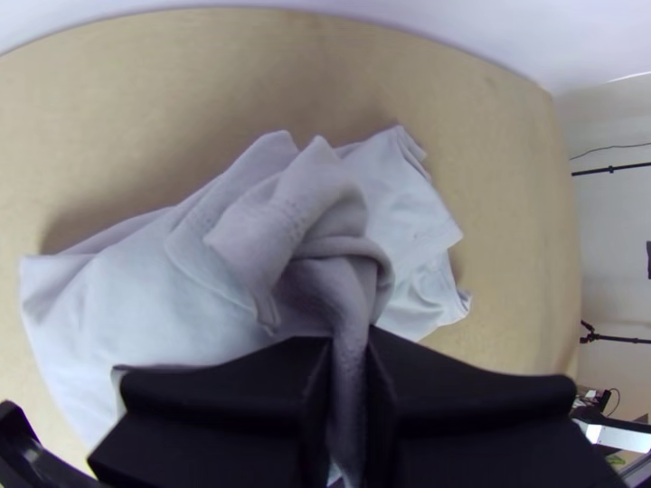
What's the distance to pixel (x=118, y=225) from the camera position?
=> Approx. 17.8 centimetres.
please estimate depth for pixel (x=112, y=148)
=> Approx. 17.8 centimetres.
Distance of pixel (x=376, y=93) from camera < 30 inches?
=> Yes.
